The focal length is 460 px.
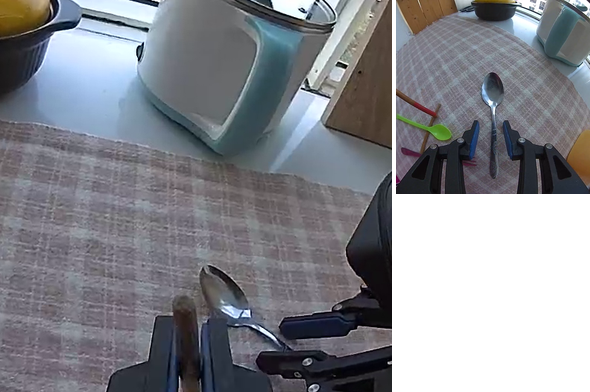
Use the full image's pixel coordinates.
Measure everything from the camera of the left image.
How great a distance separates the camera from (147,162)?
401mm

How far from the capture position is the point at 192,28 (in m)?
0.389

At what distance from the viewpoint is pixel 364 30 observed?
20.48 inches

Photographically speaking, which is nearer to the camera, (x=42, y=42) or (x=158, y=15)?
(x=42, y=42)

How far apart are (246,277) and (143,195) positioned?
0.106 meters

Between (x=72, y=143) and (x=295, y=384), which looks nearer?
(x=295, y=384)

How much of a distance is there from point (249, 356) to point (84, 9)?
1.479ft

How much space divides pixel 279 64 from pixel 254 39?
0.031 metres

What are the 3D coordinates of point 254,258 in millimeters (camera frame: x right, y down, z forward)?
(48, 51, 372)

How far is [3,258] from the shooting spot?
28.9cm

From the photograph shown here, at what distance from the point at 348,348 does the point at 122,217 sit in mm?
210

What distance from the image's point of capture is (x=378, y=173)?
549 millimetres

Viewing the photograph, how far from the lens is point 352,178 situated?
514 millimetres

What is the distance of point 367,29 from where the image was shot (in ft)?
1.662

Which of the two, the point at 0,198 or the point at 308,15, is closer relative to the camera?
the point at 0,198

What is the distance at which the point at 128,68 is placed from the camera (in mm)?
499

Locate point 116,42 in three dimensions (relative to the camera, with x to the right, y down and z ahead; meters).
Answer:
(-0.095, -0.188, 0.531)
